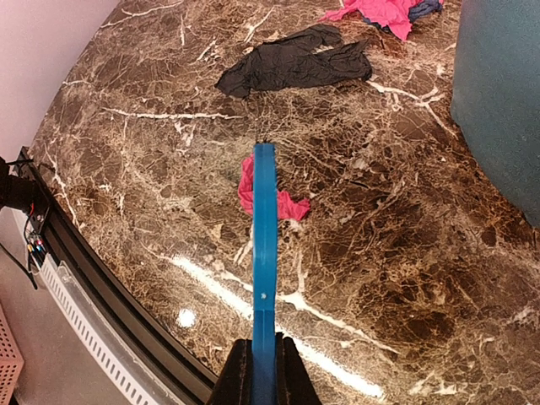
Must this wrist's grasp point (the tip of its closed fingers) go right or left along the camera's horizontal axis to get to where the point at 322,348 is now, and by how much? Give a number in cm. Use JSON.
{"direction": "right", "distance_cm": 5.2}

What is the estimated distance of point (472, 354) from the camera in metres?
0.173

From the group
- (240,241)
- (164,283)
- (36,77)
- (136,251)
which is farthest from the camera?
(36,77)

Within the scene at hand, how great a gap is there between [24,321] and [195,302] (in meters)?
0.433

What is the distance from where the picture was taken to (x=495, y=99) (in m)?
0.119

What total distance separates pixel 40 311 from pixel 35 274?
0.222 feet

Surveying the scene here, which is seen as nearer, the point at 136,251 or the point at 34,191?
the point at 136,251

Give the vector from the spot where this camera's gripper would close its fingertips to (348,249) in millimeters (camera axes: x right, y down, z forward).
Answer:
(73, -13, 142)

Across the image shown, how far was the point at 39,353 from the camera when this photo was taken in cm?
36.5

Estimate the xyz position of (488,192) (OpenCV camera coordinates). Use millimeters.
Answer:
(196, -9, 198)

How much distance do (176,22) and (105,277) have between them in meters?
0.409

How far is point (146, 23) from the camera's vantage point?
1.455ft

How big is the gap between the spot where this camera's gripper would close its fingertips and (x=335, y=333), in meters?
0.154

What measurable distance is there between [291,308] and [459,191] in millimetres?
179

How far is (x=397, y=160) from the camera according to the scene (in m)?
0.235

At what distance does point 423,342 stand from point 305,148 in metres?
0.205

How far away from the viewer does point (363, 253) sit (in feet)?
0.754

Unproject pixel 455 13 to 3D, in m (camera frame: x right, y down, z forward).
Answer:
(0.228, -0.224, 0.237)

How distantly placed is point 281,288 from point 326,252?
0.050 meters

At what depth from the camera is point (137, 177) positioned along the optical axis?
0.346 meters

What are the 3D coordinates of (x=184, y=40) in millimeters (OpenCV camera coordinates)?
(-118, -245, 380)

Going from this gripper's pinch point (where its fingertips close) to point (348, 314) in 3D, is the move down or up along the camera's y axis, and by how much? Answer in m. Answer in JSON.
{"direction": "down", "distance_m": 0.041}

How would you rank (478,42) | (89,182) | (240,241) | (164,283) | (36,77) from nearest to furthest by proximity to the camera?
(478,42), (240,241), (164,283), (89,182), (36,77)

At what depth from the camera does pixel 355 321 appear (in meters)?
0.219

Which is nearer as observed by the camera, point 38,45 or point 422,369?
point 422,369

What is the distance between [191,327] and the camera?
0.890 ft

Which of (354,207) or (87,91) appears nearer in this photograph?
(354,207)
